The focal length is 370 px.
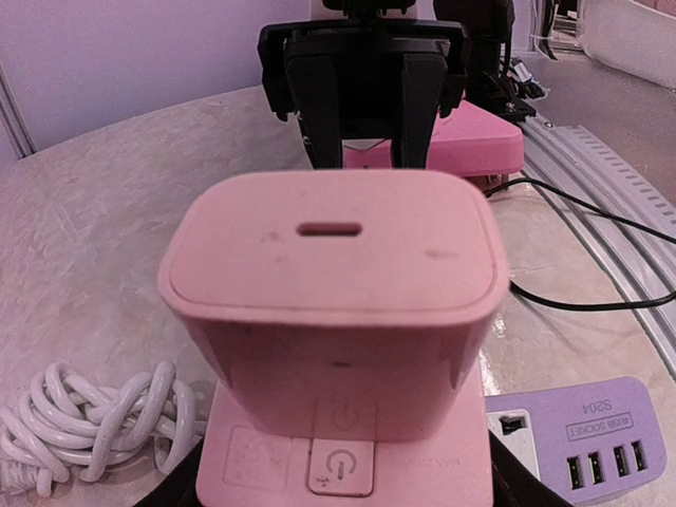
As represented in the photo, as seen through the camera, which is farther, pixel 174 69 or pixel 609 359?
pixel 174 69

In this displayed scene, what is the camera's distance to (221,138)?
38.4cm

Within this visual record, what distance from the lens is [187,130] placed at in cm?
41.8

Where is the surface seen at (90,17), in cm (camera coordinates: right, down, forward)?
(-41.3, -39.3, 43.4)

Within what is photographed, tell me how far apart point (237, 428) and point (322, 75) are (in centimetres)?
13.4

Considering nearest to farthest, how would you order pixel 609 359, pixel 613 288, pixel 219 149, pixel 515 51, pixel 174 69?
pixel 609 359, pixel 613 288, pixel 219 149, pixel 174 69, pixel 515 51

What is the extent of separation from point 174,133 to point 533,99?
45.2cm

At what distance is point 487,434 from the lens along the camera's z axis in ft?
0.207

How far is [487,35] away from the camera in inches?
13.60

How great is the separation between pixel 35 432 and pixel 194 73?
0.588m

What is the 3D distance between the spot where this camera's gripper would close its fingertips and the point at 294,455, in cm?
3.6

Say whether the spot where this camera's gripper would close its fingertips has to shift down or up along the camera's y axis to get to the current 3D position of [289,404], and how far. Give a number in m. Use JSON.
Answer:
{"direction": "up", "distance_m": 0.027}

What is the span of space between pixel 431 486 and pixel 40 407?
162 mm

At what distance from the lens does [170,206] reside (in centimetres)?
29.8

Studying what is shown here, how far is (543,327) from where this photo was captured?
7.07 inches

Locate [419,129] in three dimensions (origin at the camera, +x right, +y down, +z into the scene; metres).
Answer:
(0.033, -0.051, 0.144)

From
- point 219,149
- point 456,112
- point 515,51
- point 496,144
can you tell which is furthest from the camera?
point 515,51

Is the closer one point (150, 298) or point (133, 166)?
point (150, 298)

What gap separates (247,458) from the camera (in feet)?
0.205

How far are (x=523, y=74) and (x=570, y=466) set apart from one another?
1.634 ft

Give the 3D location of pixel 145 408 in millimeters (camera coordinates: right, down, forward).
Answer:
(-79, 63, 129)

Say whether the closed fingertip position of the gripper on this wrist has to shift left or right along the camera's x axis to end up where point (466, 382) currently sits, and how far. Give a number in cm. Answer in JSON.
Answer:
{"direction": "right", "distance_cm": 2.5}

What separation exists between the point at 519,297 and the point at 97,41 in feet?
2.273

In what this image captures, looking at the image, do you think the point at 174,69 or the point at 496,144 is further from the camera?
the point at 174,69

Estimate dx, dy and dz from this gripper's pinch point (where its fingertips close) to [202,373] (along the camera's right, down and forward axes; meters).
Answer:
(-0.073, 0.012, 0.086)

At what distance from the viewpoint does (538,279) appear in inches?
8.04

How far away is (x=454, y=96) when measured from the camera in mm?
174
